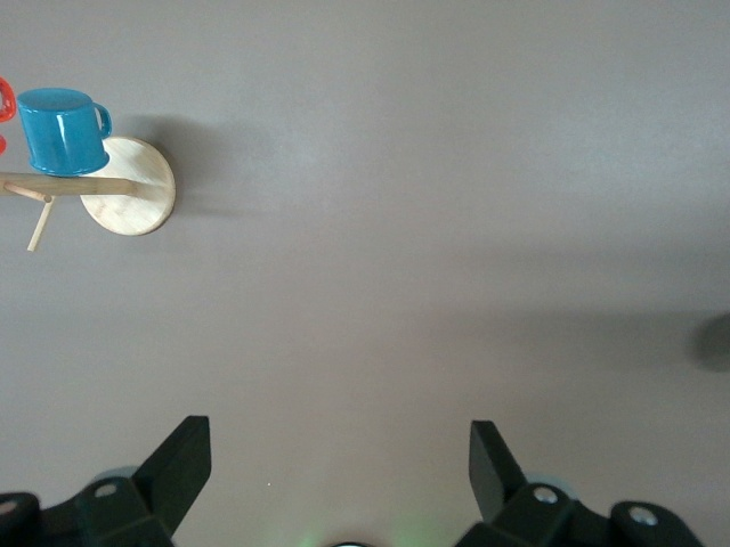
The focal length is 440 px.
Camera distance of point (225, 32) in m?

0.555 metres

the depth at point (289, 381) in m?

0.642 metres

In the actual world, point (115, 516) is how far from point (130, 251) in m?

0.595 metres

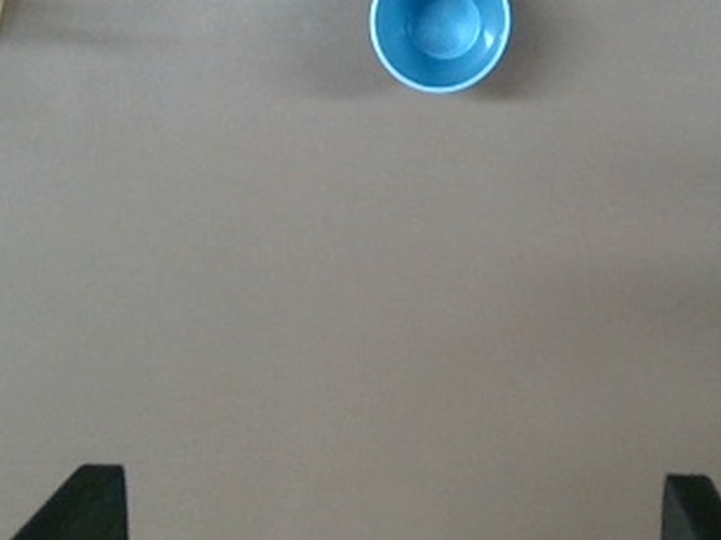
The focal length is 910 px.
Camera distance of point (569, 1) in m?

0.581 metres

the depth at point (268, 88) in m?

0.619 metres

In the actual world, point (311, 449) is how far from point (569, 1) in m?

0.368 metres

